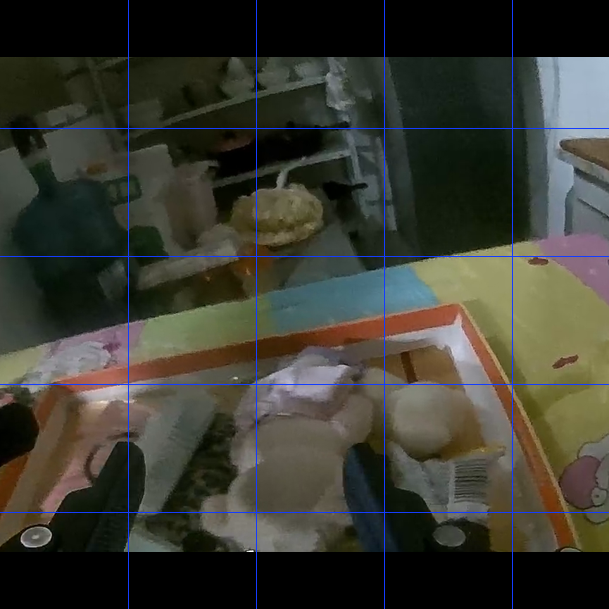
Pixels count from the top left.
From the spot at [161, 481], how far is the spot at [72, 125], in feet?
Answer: 5.2 feet or so.
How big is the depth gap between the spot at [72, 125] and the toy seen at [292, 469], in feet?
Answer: The gap is 3.9 feet.
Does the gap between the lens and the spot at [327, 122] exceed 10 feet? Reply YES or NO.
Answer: NO
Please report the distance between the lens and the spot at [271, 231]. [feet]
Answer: Close to 3.9 feet.
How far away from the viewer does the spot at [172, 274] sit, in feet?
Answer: Roughly 3.2 feet from the viewpoint.
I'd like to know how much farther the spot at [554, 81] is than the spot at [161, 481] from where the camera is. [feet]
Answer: by 4.1 feet
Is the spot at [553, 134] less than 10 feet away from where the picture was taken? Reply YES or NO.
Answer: YES
